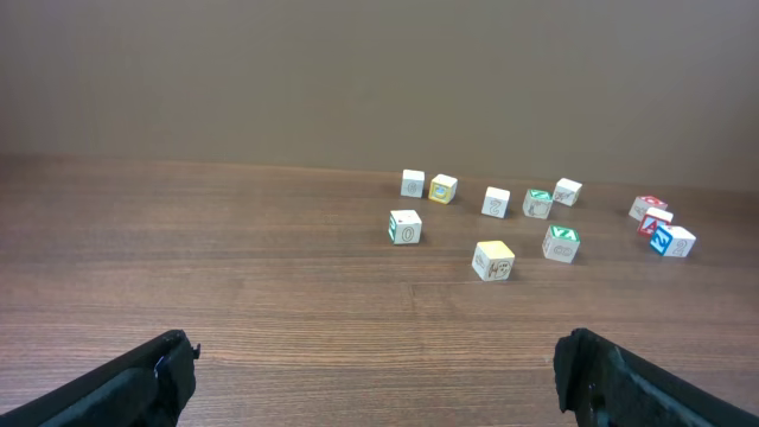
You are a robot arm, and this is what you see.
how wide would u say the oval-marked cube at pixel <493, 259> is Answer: approximately 4.3 centimeters
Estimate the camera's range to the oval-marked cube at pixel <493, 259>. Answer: approximately 39.2 centimeters
